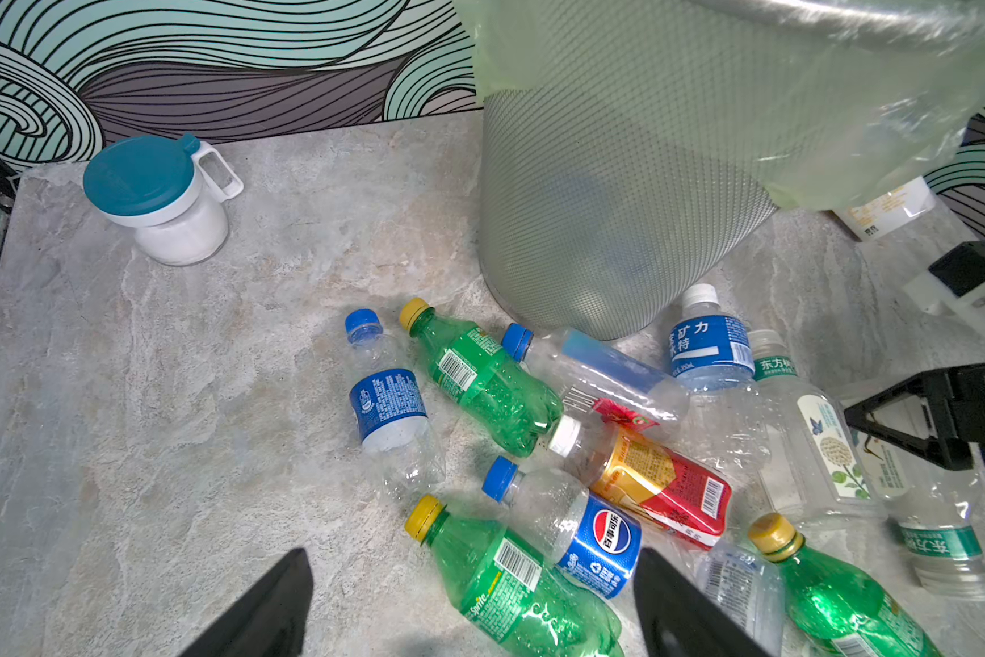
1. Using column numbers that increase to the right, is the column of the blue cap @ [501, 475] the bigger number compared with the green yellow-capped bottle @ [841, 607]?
No.
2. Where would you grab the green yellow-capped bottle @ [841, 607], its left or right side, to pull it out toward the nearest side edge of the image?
Right.
